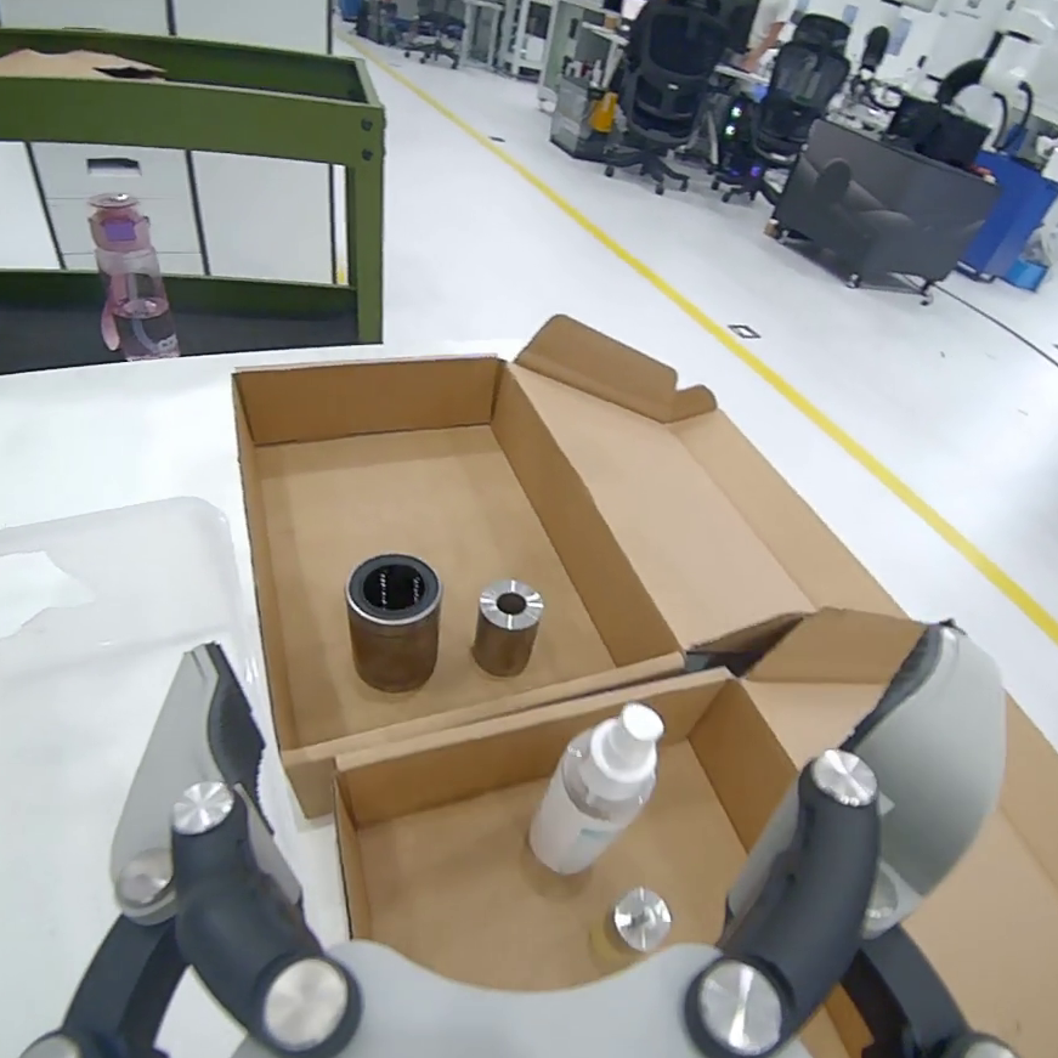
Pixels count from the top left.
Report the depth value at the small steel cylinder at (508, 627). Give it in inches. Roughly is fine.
~13 in.
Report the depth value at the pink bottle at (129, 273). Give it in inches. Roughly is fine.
~29 in.
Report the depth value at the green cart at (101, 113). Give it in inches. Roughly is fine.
~20 in.
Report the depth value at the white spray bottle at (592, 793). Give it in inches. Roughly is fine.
~10 in.
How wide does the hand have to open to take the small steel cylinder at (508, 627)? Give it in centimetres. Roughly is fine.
~4 cm.
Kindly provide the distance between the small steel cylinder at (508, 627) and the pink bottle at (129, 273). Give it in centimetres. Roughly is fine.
~80 cm.
